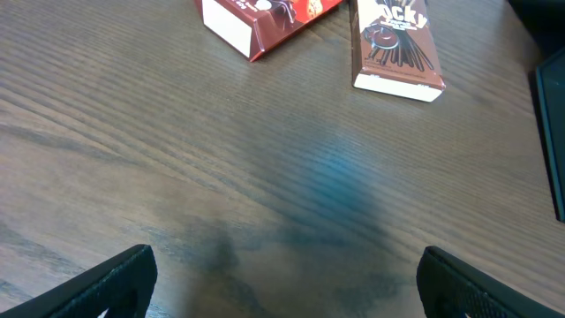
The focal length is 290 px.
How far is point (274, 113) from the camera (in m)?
0.23
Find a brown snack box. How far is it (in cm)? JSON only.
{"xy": [397, 70], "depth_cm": 23.8}
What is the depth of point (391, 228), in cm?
20.0
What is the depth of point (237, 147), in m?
0.21
